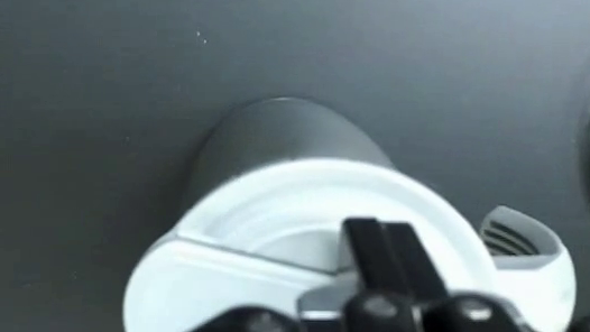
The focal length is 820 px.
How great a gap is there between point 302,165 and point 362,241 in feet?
0.11

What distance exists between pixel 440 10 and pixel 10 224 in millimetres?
243

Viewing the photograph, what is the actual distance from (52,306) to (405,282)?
324mm

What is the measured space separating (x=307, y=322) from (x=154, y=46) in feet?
0.97

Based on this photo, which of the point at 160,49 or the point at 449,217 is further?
the point at 160,49

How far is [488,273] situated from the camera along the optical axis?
0.19m

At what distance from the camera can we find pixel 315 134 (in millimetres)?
291

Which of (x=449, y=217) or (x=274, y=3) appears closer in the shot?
(x=449, y=217)

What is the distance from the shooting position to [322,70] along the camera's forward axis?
16.31 inches

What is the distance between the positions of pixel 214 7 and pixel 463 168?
0.490 ft

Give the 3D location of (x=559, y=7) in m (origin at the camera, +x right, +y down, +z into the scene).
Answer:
(0.128, -0.077, 0.416)

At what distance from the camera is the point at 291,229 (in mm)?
183

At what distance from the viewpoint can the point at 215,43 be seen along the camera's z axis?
1.345 feet

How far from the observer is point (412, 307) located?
13.2 cm

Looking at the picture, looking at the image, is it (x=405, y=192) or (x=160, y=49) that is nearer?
(x=405, y=192)

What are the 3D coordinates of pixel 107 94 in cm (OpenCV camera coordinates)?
(-9.5, -3.6, 41.1)

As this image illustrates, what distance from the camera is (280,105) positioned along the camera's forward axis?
15.58 inches

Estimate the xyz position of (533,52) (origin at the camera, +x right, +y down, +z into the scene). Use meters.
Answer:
(0.117, -0.056, 0.418)

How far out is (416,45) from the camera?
41.5 centimetres

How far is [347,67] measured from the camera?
1.361 ft
